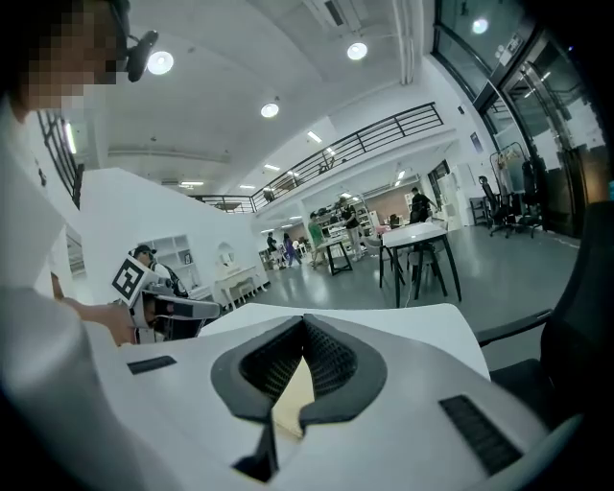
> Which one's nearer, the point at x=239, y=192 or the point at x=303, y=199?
The point at x=303, y=199.
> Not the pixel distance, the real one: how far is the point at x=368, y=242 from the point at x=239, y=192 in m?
9.59m.
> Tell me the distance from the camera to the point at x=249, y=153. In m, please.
5.96m.
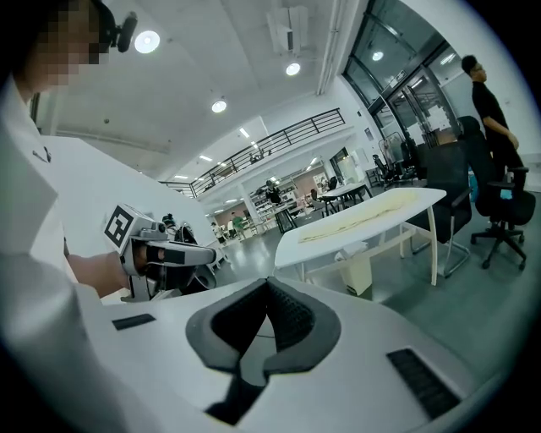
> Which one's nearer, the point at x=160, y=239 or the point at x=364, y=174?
The point at x=160, y=239.
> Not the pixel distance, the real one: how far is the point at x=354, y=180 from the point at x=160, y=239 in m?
6.85m.
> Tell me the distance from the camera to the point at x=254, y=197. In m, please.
5.63m.
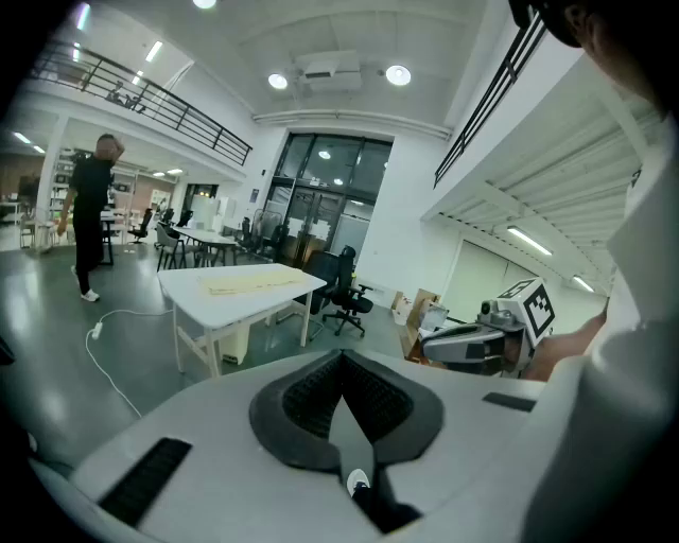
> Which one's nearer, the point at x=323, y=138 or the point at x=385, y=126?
The point at x=385, y=126.
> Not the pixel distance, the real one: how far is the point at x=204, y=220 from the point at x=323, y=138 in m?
5.13m.
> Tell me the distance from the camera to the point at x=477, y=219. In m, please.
2.72m.
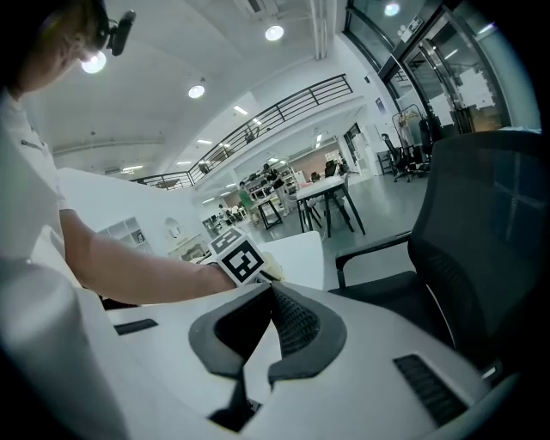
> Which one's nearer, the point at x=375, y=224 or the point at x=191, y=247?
The point at x=375, y=224.
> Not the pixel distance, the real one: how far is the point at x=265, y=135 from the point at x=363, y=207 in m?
3.82m.
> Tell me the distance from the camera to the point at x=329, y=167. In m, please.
3.24m.
